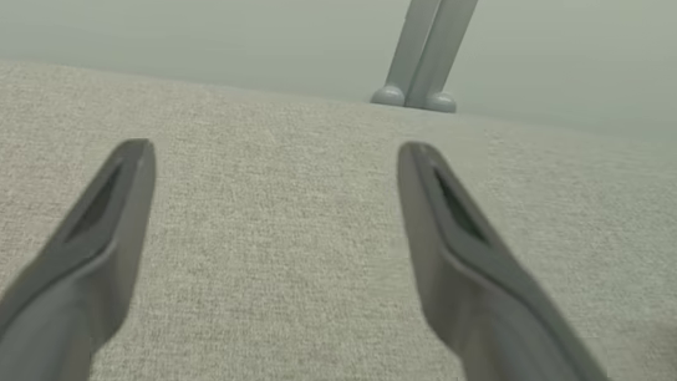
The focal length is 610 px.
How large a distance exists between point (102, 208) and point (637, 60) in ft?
2.63

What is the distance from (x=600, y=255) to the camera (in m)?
0.33

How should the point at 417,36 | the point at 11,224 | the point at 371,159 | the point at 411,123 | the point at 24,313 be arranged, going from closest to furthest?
the point at 24,313 → the point at 11,224 → the point at 371,159 → the point at 411,123 → the point at 417,36

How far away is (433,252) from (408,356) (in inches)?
6.51

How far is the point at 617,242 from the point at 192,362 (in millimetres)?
237

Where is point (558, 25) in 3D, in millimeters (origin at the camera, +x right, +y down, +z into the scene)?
(250, -192, 726)

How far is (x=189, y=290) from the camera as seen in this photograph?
0.792 feet

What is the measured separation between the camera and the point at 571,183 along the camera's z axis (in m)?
0.39

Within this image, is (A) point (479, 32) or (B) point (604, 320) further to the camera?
(A) point (479, 32)

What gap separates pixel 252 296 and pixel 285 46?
484mm

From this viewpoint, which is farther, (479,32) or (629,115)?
(629,115)

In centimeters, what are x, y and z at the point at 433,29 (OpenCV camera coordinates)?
(10.8, -18.6, 70.7)

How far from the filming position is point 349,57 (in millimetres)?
709

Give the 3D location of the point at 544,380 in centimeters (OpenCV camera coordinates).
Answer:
(2.2, 2.1, 7.4)

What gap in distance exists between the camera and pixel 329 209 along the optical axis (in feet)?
1.00

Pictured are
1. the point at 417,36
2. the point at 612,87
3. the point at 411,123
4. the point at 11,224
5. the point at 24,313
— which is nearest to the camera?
the point at 24,313

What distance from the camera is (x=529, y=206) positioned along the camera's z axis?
0.35m

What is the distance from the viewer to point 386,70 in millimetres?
726

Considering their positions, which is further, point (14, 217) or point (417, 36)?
point (417, 36)

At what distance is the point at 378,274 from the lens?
27.7cm

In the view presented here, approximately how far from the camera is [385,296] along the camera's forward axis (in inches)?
10.52

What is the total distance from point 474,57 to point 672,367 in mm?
515
